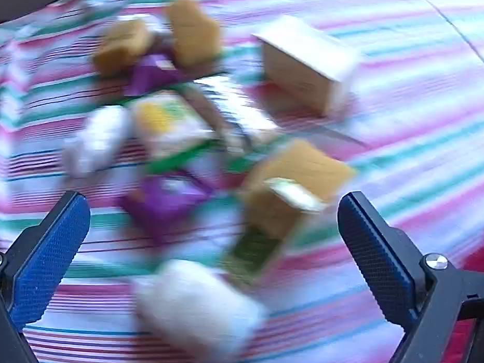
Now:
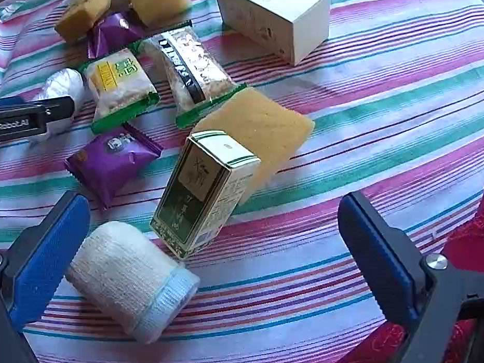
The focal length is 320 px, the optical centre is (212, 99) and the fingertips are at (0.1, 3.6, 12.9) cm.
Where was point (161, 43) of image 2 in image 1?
[204, 89]
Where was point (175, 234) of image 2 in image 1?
[248, 270]
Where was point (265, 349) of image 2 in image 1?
out of view
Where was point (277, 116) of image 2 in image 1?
[325, 165]
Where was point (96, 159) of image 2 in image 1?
[153, 199]
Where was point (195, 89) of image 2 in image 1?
[245, 136]
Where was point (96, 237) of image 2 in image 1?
[168, 274]
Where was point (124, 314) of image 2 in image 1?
[198, 345]
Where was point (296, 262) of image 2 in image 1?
[339, 288]
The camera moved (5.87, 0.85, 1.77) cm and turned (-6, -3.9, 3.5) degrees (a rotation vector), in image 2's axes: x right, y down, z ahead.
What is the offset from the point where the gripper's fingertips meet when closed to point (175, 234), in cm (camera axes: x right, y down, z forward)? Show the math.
In image 1: (248, 270)
Lens distortion: large, but it has little effect on this depth
Corrected for the turn = (248, 270) rotated by (6, 3.9, -3.5) degrees = (277, 228)
Parallax in x = 277 - 175 = 102 px
Pixels from centre = 277 - 212 = 65 px
Depth = (focal length × move right - pixels from centre × move ahead) / parallax = (320 × 5.87 - 65 × 1.77) / 102 = (1878.4 - 115.05) / 102 = 1763.35 / 102 = 17.3 cm
Right of the camera ≈ -2.2 cm
Down from the camera ≈ 7.9 cm
From the fingertips = (right, down, depth) - fingertips = (-2.2, 7.9, 17.3) - (0.1, 3.6, 12.9) = (-2.3, 4.3, 4.4) cm
Would closing now pinch that exact spot? no
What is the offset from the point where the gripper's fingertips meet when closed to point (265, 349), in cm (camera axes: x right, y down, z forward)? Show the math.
In image 1: out of view, so can't triangulate
Depth ≈ 14.1 cm
Right of the camera ≈ 3.0 cm
Down from the camera ≈ 14.5 cm
From the fingertips = (right, down, depth) - fingertips = (3.0, 14.5, 14.1) - (0.1, 3.6, 12.9) = (2.9, 10.9, 1.2) cm
Would closing now pinch that exact spot? no
